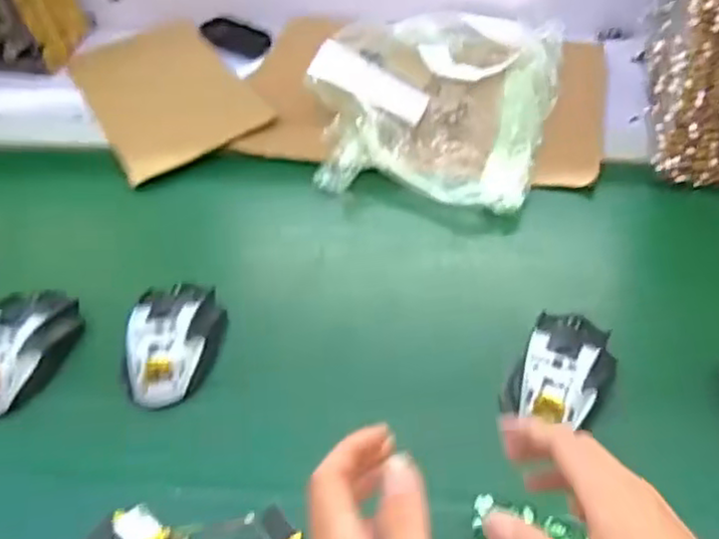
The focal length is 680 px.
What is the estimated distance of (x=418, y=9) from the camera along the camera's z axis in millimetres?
1058

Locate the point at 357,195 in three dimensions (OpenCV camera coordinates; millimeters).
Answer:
(0, -80, 727)

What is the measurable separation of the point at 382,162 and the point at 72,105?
0.428m

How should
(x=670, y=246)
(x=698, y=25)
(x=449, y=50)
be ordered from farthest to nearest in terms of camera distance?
(x=449, y=50) → (x=670, y=246) → (x=698, y=25)

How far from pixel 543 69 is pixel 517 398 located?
0.465 meters

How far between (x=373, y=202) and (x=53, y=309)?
1.014ft

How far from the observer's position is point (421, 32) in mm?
919

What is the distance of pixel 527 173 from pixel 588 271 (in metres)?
0.123

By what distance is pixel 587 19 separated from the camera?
0.975 meters

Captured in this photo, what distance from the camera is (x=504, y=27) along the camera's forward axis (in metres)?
0.851

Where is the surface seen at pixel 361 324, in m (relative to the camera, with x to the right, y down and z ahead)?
(0.003, 0.050, 0.646)

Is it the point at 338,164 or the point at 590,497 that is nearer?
the point at 590,497

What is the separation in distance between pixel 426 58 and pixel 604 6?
30.1 cm

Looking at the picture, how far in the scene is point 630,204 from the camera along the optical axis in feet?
2.287

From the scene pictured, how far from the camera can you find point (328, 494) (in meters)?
0.345

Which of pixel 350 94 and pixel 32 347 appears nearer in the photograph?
pixel 32 347

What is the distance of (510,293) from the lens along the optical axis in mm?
606

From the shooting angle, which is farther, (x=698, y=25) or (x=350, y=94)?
(x=350, y=94)

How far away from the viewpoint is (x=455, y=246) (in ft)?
2.123

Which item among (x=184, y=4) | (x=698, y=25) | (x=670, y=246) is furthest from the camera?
(x=184, y=4)

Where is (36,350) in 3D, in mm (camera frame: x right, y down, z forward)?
(-263, 65, 605)

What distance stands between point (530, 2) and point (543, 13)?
26 mm

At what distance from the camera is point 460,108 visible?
807mm
